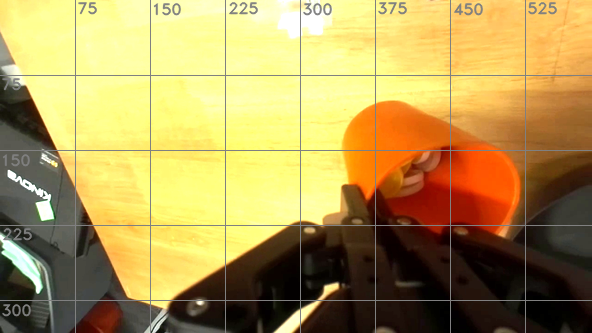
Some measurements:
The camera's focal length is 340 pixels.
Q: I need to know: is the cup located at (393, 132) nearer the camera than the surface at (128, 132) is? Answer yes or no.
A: yes
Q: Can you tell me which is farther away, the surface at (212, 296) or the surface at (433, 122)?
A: the surface at (433, 122)
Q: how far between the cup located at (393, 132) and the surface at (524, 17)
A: 5.6 inches
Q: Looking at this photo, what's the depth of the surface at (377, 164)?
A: 6.2 inches
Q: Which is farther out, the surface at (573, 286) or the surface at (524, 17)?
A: the surface at (524, 17)
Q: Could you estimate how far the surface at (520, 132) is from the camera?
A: 10.1 inches
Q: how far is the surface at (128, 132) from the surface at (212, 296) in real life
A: 15.8 inches
